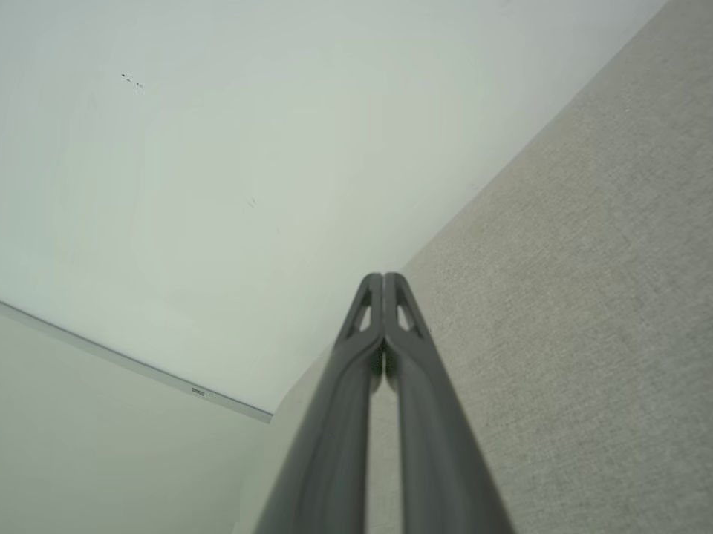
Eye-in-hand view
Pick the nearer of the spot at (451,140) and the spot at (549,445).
The spot at (549,445)

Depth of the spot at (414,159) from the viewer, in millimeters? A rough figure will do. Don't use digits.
Six hundred three millimetres

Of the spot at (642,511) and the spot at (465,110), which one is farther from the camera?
The spot at (465,110)

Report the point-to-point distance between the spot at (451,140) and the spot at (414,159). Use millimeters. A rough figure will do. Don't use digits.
Sixty-seven millimetres

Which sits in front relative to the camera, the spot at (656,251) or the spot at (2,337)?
The spot at (656,251)

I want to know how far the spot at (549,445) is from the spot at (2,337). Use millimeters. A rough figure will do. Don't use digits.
One thousand one hundred eighty-five millimetres

